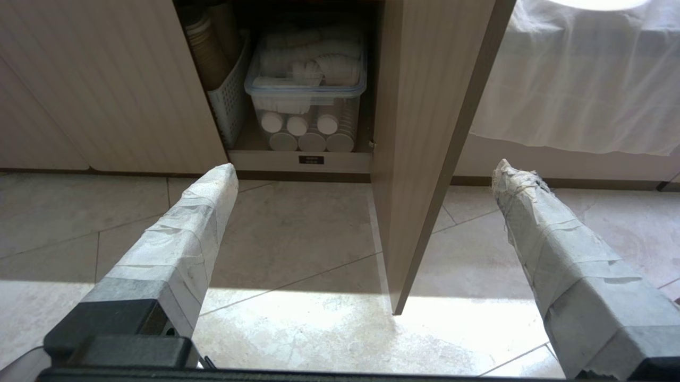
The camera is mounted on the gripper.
What's the as-the-crow-flies distance from the open door located at 424,132 to the point at 329,175?
Answer:
62.5 centimeters.
Say the depth of the point at 515,272.
Answer:
87.0 centimeters.
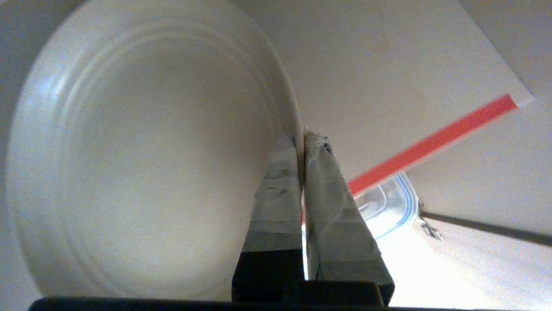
What's the as-the-crow-flies distance from the point at 531,110 to the point at 201,90?
Answer:
21.1 centimeters.
Say the depth of the point at 127,28.
Answer:
19.2 centimeters.
